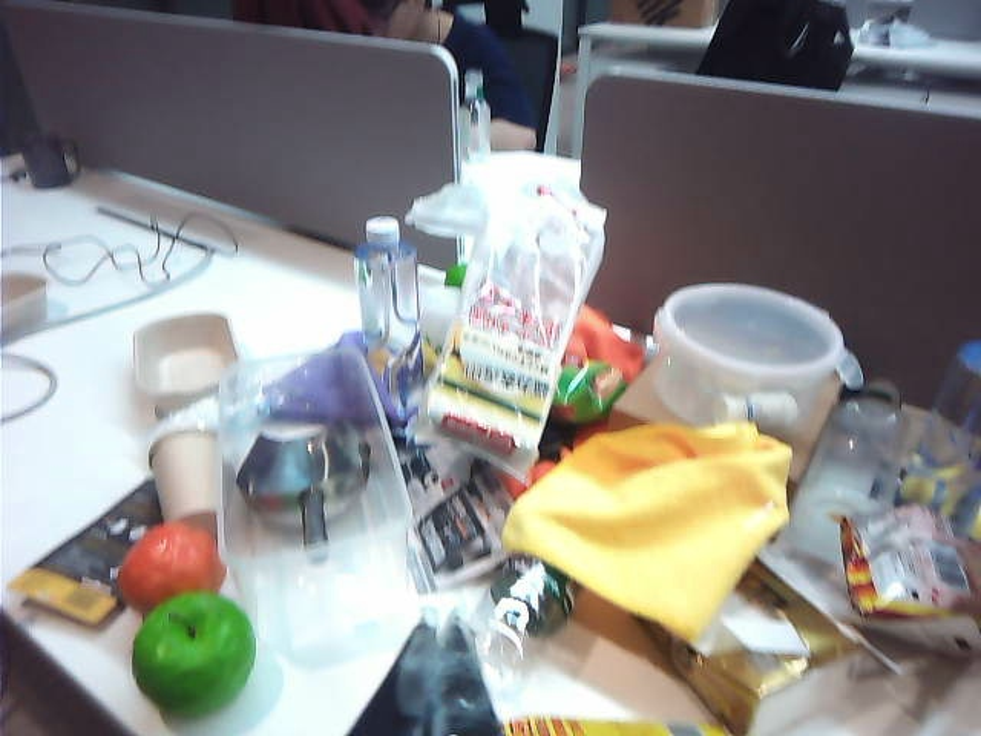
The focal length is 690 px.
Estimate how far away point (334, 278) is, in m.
1.117
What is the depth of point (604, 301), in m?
0.922
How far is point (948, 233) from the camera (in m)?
0.660
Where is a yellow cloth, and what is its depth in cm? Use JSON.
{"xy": [655, 514], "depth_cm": 54.1}
